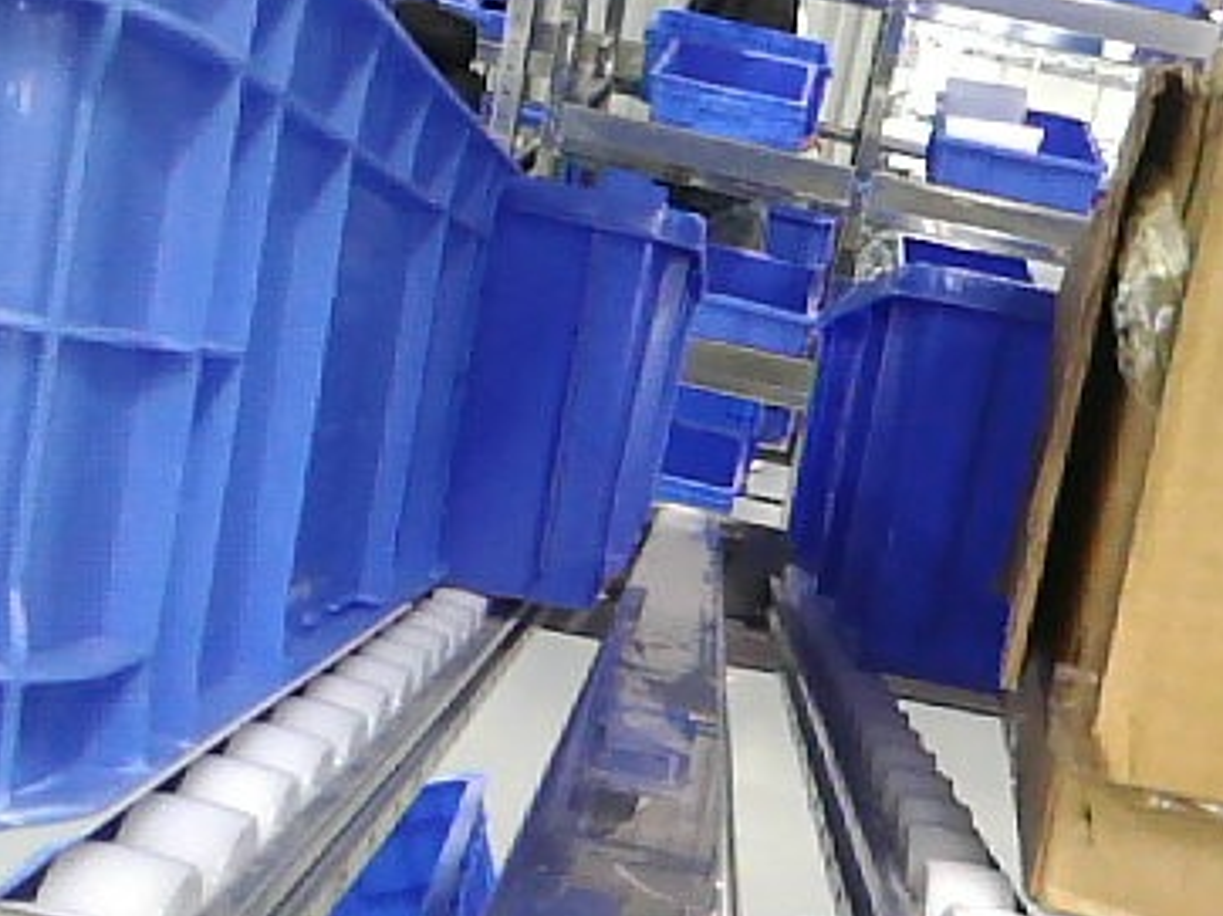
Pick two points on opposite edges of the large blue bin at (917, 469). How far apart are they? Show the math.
True size ≈ 17.3 cm
Endpoints: (885, 670), (949, 273)
Size in the image = √((949 - 885)² + (670 - 273)²) = 402 px
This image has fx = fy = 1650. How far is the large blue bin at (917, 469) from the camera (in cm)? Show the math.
Depth = focal length · true size / size in the image = 1650 · 17.3 / 402 = 71.0 cm
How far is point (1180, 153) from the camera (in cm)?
39.1
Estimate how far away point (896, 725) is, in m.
0.610
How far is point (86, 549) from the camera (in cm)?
28.5
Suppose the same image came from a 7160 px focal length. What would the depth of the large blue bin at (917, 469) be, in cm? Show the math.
Depth = focal length · true size / size in the image = 7160 · 17.3 / 402 = 308.1 cm
